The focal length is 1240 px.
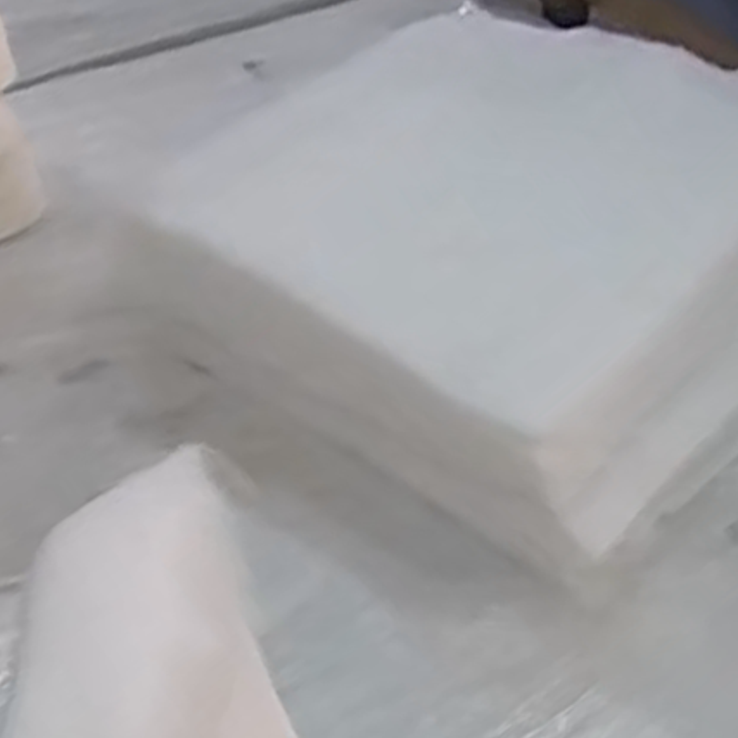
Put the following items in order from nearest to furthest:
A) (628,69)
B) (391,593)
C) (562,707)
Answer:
(562,707)
(391,593)
(628,69)

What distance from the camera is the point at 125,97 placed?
66.95 inches

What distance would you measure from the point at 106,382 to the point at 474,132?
0.42 meters

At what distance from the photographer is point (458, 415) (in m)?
0.97

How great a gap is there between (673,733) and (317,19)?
4.080 feet

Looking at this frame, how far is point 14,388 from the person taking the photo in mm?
1224

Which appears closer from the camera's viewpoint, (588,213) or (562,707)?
(562,707)

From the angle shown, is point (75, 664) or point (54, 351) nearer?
point (75, 664)

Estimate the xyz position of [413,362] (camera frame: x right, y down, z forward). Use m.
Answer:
(0.036, -0.005, 0.984)

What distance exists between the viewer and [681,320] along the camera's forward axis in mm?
1018

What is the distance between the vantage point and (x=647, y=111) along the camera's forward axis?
118.7cm

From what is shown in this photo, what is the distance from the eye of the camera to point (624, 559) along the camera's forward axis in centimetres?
100.2

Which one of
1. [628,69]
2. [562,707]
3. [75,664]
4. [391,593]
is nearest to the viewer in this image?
[75,664]

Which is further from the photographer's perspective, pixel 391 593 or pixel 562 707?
pixel 391 593

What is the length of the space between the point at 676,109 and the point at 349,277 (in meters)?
0.38

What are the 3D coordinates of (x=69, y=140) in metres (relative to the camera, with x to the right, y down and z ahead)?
(-0.385, -0.293, 1.642)

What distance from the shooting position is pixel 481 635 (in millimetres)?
958

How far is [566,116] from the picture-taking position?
45.78 inches

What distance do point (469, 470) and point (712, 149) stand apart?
404mm

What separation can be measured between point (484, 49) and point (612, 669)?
629 mm

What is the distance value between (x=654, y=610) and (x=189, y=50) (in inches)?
44.28

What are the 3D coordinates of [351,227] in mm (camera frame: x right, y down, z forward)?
(-15, -123, 1099)

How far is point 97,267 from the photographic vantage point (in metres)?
1.35
